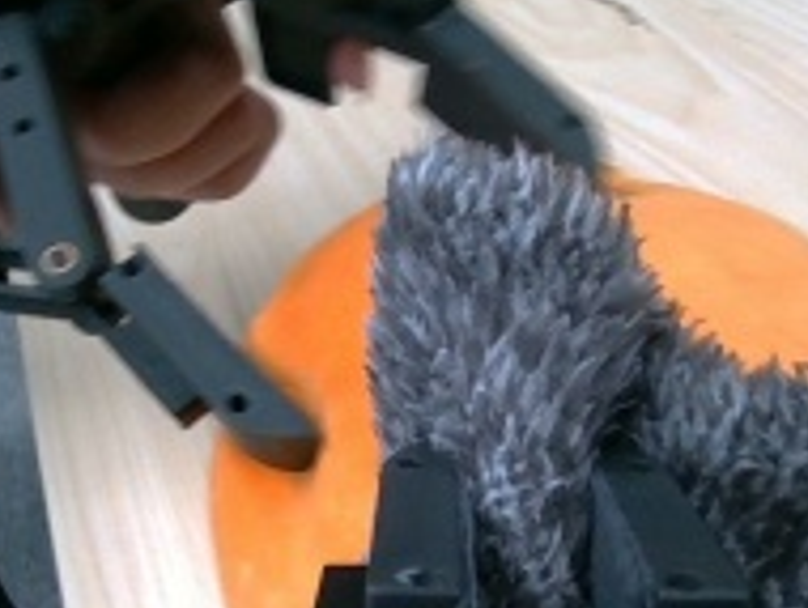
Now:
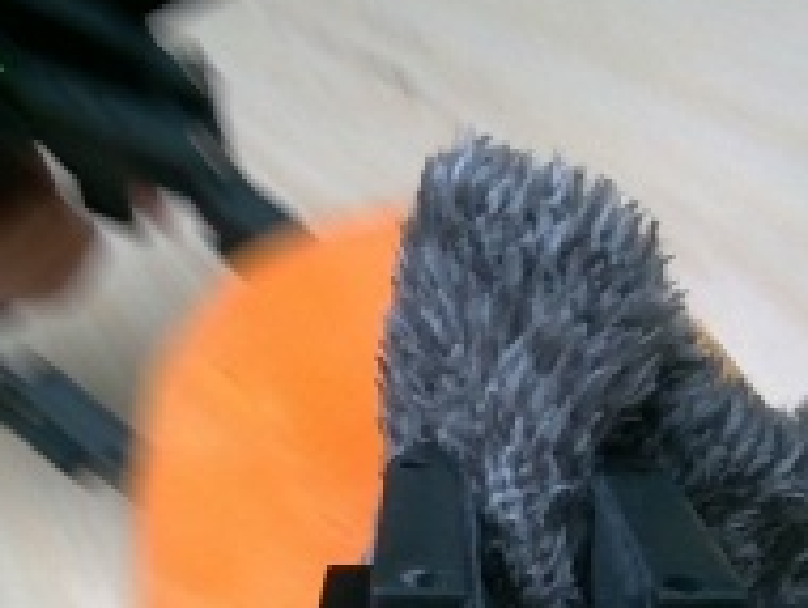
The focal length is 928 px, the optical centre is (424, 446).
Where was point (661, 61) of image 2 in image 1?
out of view
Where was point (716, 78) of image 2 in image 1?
out of view
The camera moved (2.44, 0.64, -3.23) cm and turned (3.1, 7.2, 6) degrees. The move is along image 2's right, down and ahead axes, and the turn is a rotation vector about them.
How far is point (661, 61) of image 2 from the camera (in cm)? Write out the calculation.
Same point in image 1: out of view, so can't triangulate
Depth ≈ 36.4 cm
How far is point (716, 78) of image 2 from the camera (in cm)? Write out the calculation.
Same point in image 1: out of view, so can't triangulate
Depth ≈ 34.7 cm
